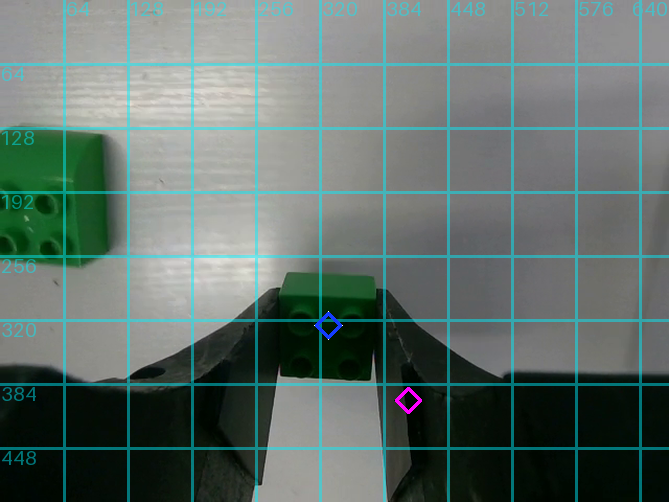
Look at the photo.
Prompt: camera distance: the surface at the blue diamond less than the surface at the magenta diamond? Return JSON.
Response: {"estimate": false}

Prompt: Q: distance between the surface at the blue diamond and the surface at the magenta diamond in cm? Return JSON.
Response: {"estimate_cm": 7.0}

